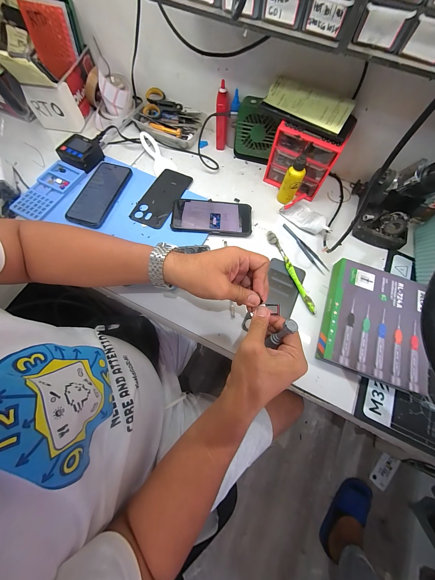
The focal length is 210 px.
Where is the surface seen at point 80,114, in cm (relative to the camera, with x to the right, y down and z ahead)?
(-33.3, -42.8, 51.3)

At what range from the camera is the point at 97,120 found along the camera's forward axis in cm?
51.6

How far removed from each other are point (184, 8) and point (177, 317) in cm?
44.4

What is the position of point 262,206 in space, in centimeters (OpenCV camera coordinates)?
(10.0, -18.8, 47.3)

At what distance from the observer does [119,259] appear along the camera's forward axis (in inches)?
11.40

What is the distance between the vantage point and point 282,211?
461mm

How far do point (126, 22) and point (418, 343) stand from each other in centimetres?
95.3

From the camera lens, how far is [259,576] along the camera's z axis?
84.7 centimetres

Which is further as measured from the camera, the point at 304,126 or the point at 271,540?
the point at 271,540

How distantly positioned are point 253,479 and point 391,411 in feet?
2.961

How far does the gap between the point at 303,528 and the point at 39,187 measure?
1.486m

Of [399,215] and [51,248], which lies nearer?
[51,248]

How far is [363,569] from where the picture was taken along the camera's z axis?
2.380 ft

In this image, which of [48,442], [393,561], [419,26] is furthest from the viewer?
[393,561]

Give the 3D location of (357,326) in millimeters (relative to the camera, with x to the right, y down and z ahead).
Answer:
(233, 60, 351)

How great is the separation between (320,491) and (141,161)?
56.18 inches

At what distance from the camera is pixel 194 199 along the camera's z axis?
1.482 ft

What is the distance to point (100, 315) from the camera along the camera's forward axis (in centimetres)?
45.3

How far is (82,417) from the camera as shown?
8.52 inches

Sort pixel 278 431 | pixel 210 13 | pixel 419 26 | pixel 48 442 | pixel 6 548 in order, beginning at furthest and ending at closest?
1. pixel 278 431
2. pixel 210 13
3. pixel 419 26
4. pixel 48 442
5. pixel 6 548

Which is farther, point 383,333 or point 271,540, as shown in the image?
point 271,540

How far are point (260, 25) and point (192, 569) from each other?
155.9 cm

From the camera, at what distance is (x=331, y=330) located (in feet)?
1.134
